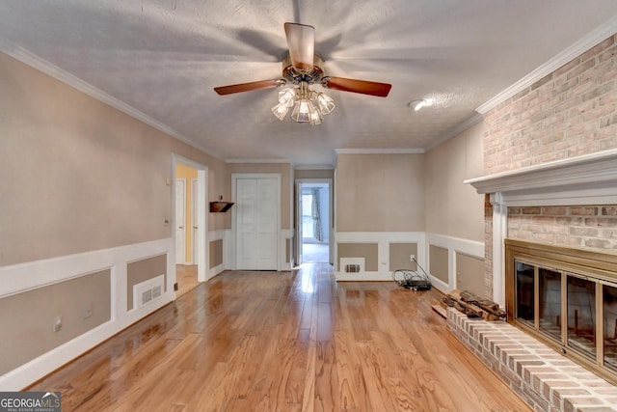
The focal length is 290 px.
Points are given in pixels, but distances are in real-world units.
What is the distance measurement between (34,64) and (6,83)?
10.2 inches

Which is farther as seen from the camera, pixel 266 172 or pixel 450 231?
pixel 266 172

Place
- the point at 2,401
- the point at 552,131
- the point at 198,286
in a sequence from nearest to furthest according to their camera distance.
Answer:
the point at 2,401 → the point at 552,131 → the point at 198,286

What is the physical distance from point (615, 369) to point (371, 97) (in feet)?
8.39

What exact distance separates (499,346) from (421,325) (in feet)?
3.23

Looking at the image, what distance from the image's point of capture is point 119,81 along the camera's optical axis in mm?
2418

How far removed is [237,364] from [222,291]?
2219 millimetres

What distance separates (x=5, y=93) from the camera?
1900mm

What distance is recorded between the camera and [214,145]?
4.68m

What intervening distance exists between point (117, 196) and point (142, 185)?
1.36ft

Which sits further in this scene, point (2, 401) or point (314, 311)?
point (314, 311)

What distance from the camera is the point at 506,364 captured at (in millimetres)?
2033

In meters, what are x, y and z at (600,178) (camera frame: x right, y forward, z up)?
(1.67, 1.65, 0.16)

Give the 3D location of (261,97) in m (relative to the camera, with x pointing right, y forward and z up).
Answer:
(-0.44, 2.73, 1.02)

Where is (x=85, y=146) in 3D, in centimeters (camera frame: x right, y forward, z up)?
(-196, 253, 52)

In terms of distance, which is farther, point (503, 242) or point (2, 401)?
point (503, 242)

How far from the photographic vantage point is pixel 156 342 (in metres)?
2.69

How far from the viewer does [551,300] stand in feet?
7.30

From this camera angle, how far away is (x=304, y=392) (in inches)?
77.4

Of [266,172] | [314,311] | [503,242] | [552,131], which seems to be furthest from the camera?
[266,172]

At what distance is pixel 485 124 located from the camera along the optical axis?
3070 millimetres

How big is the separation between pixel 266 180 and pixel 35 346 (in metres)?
4.37

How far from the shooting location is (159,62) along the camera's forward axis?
2.11 metres
